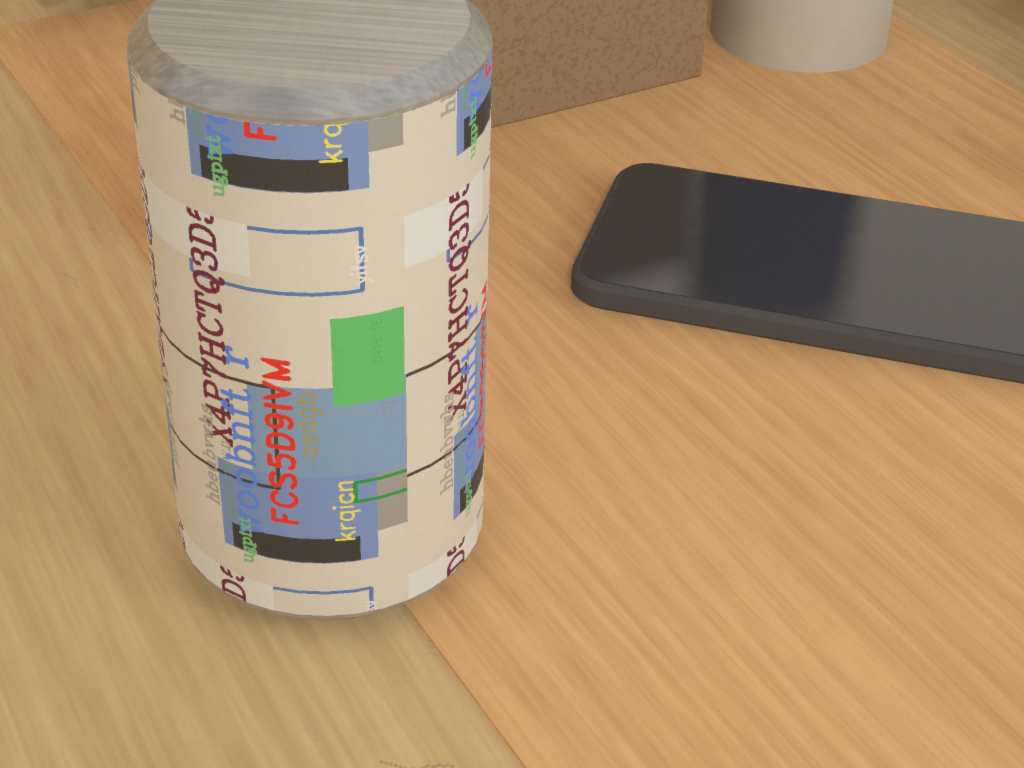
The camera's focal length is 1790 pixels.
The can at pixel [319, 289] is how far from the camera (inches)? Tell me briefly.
Depth: 12.6 inches.
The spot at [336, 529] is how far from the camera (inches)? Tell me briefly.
Depth: 13.9 inches.
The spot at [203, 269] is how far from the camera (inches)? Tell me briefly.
Depth: 12.7 inches.
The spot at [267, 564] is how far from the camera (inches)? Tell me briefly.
Depth: 14.2 inches.
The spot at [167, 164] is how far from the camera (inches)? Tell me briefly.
Depth: 12.4 inches.
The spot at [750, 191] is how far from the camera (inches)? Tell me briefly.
Depth: 19.9 inches.
